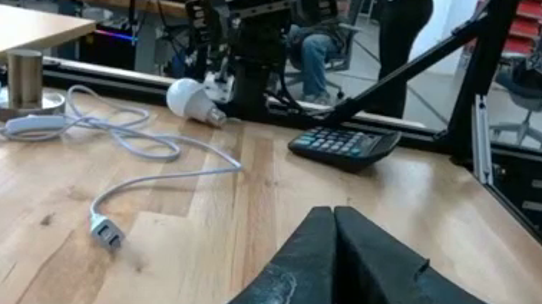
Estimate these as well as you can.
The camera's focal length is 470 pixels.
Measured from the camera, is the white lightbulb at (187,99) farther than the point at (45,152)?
Yes
